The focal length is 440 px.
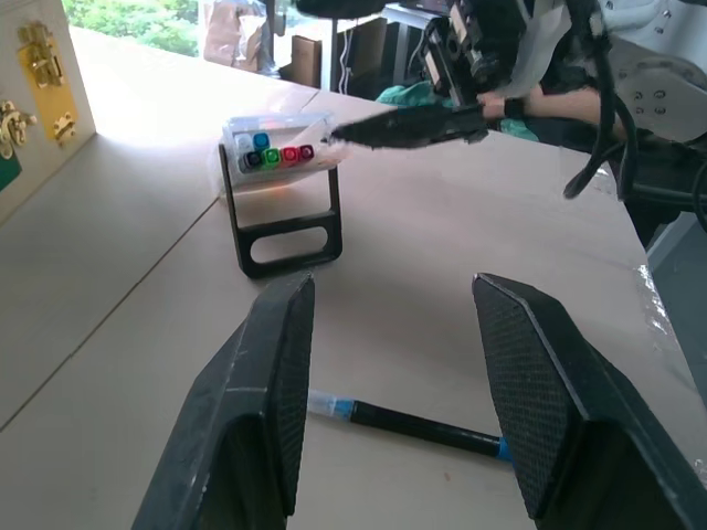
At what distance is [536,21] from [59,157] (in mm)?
374

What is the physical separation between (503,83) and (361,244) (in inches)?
6.41

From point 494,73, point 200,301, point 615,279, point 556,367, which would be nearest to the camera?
point 556,367

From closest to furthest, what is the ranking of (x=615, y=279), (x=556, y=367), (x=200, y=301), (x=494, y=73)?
(x=556, y=367) < (x=494, y=73) < (x=200, y=301) < (x=615, y=279)

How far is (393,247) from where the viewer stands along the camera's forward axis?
0.354 m

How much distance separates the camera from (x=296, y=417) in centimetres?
7.2

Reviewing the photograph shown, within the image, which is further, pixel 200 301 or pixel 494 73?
pixel 200 301

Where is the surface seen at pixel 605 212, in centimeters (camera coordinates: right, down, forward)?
(25.8, -5.7, 44.0)

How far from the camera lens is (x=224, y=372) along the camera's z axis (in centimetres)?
6.5

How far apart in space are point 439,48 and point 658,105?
0.489 ft

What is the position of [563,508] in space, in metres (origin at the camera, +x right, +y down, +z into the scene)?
(0.032, 0.037, 0.065)

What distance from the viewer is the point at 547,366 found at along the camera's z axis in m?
0.066

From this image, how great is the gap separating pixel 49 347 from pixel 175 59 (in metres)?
0.459

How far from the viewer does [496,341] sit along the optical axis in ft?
0.290

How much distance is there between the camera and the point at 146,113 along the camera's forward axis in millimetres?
458

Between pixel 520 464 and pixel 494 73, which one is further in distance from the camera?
pixel 494 73

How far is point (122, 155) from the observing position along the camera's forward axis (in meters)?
0.396

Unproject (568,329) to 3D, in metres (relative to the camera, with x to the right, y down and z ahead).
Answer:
(0.035, 0.010, 0.070)

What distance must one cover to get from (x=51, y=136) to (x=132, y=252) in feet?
0.444

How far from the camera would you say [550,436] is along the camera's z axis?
0.214 ft

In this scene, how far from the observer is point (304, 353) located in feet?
0.264

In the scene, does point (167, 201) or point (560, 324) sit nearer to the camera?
point (560, 324)

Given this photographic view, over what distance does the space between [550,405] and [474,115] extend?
0.204 metres
